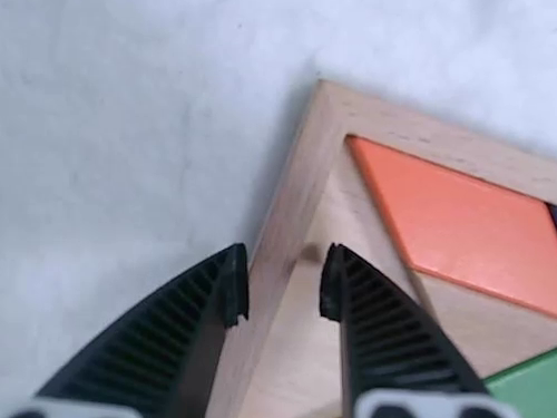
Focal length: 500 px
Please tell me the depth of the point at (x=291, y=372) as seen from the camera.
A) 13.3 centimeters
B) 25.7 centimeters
A) 13.3 centimeters

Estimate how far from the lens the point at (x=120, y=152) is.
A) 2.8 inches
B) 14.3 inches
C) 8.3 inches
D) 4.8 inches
D) 4.8 inches

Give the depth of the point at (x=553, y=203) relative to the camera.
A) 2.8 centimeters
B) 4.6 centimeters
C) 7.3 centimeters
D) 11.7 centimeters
D) 11.7 centimeters

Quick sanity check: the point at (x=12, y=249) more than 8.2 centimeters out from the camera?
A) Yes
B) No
A) Yes

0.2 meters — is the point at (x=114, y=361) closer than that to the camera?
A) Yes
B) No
A) Yes

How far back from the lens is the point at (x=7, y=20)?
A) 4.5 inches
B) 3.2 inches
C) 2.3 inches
A) 4.5 inches

